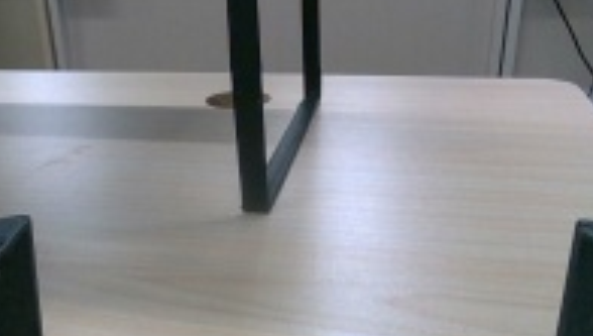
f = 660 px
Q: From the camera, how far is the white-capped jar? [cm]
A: Not visible
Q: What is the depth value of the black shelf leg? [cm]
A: 33.6
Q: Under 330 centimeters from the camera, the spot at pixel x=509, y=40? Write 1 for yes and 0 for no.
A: 1
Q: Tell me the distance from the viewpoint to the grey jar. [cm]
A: Not in the image
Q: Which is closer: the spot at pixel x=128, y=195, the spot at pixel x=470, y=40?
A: spot at pixel x=128, y=195
